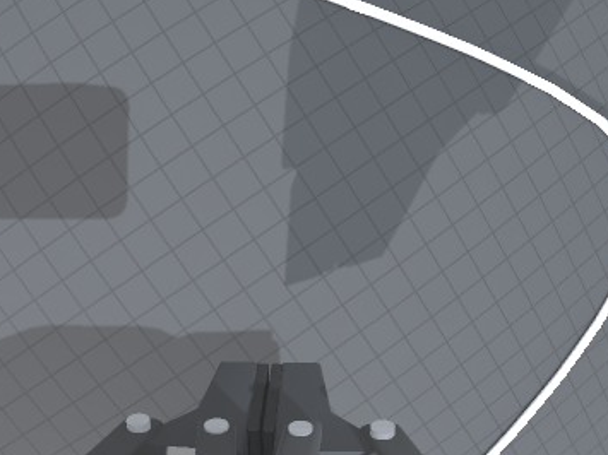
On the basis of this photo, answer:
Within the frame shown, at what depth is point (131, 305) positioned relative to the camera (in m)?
0.157

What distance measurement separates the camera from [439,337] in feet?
0.577

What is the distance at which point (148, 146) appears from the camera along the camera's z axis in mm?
152

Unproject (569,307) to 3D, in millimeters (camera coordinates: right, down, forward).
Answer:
(88, 28, 184)

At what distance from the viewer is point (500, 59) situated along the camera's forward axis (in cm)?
16.5

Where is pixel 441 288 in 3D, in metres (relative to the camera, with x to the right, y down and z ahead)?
(0.041, 0.018, 0.174)

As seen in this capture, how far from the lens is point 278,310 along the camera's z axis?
165 millimetres

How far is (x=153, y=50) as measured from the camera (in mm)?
149

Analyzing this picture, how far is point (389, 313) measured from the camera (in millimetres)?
171

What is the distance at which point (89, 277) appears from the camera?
0.153 meters

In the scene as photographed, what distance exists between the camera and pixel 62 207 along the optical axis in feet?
0.490
